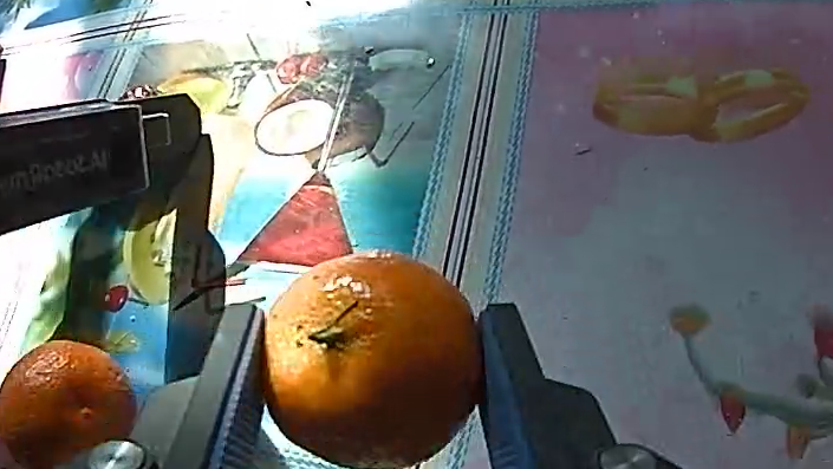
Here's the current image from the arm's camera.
(1) Grasp planning: width of the orange at (371, 344)? Give it in centimeters.
Solution: 3.3
(2) Give me the depth of the orange at (371, 344). Give it in centimeters.
Solution: 10.4
